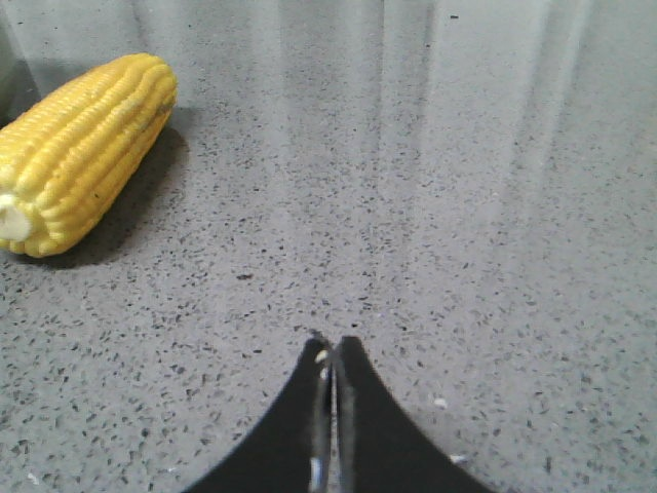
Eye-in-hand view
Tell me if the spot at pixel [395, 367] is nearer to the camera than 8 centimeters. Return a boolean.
false
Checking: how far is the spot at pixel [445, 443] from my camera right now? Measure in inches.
5.7 inches
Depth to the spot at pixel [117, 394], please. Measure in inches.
6.1 inches
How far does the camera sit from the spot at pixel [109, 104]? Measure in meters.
0.231 meters
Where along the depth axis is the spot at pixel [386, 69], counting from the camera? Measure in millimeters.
398 millimeters
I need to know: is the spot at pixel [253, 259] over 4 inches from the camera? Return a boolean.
true
